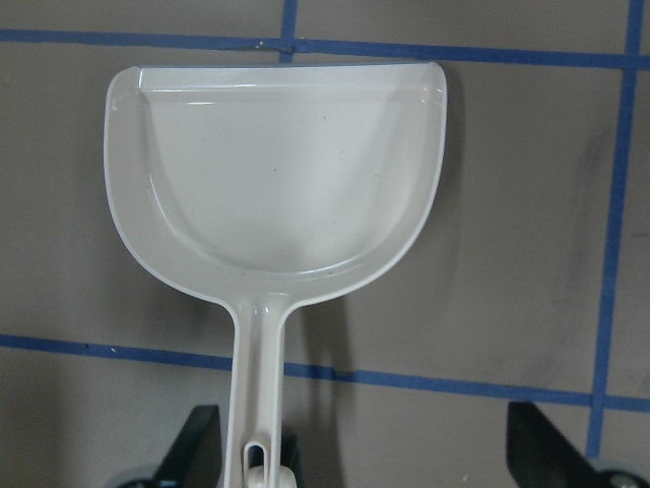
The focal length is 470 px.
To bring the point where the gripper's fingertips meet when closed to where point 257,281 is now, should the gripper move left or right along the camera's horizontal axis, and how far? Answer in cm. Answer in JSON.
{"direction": "left", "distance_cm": 6.1}

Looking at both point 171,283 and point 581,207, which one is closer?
point 171,283

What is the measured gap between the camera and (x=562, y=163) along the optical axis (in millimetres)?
331

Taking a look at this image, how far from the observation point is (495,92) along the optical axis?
1.093 ft

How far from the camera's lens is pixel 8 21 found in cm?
36.0

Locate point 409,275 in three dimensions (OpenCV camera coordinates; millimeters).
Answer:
(61, 21, 343)

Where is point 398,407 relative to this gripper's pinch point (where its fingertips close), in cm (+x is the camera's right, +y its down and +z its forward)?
(4.1, 6.1, 18.6)

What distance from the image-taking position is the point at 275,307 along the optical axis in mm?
290

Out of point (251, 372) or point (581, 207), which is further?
point (581, 207)

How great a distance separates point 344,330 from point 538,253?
0.149m

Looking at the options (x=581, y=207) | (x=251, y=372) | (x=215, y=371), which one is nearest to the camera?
(x=251, y=372)

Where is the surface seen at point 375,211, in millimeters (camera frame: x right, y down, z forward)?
(35, -24, 338)

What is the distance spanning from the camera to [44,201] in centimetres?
36.3

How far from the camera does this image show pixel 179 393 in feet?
1.182

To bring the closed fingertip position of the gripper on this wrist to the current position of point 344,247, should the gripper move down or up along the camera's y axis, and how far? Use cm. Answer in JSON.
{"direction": "up", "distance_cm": 5.6}

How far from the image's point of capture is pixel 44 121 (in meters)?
0.361

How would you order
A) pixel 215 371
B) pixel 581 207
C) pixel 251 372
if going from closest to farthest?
pixel 251 372 → pixel 581 207 → pixel 215 371

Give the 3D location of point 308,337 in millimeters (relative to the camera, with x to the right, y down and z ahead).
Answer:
(-13, 68, 350)

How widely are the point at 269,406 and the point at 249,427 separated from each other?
0.017m

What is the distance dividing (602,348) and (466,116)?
0.191 meters

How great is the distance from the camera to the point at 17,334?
36.9 centimetres

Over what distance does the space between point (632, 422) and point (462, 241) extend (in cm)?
17.6

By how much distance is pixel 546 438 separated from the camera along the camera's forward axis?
121mm

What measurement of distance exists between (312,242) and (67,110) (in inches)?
8.40

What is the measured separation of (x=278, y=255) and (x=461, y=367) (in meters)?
0.156

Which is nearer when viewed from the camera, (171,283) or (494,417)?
(171,283)

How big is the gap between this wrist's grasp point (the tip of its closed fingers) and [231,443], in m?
0.138
